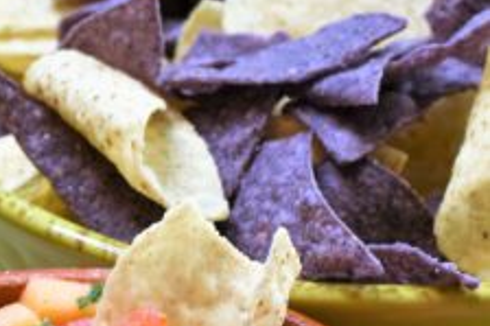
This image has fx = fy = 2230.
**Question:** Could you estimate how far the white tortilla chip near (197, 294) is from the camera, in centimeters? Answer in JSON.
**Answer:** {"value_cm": 48.0}

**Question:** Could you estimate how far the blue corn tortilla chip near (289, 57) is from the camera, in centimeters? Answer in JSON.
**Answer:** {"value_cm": 59.1}

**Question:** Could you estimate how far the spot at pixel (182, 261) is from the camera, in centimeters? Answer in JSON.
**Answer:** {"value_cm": 47.8}

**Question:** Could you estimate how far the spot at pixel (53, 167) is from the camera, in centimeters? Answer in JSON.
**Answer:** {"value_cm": 57.7}

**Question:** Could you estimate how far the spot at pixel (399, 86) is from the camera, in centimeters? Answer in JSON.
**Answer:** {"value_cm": 58.5}

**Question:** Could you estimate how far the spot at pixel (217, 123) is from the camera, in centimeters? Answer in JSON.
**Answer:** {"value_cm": 59.3}

